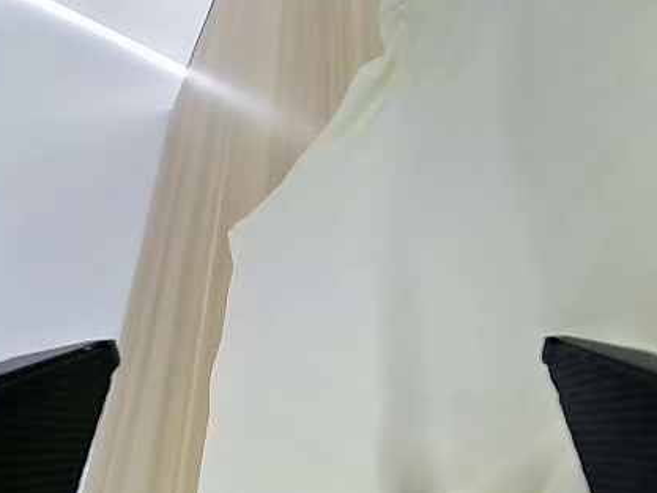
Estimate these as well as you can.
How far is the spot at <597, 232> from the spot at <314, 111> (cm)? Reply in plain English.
Straight-line distance, the spot at <597, 232> to the spot at <314, 111>: 23.4 cm.

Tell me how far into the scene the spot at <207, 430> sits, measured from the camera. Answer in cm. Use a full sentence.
Looking through the camera, the spot at <207, 430> is about 33.8 cm away.

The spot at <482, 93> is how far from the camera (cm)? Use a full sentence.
The camera sees the spot at <482, 93> at a depth of 20.7 cm.

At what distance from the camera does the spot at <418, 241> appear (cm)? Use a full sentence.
In this image, the depth of the spot at <418, 241> is roughly 21.2 cm.

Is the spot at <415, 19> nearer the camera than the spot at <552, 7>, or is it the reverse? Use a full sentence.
In the comparison between the spot at <415, 19> and the spot at <552, 7>, the closer to the camera is the spot at <552, 7>.

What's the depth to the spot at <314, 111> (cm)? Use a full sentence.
In camera coordinates, the spot at <314, 111> has a depth of 34.5 cm.

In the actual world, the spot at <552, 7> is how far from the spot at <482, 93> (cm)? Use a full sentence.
A string stretched from the spot at <552, 7> to the spot at <482, 93> would measure 3.7 cm.

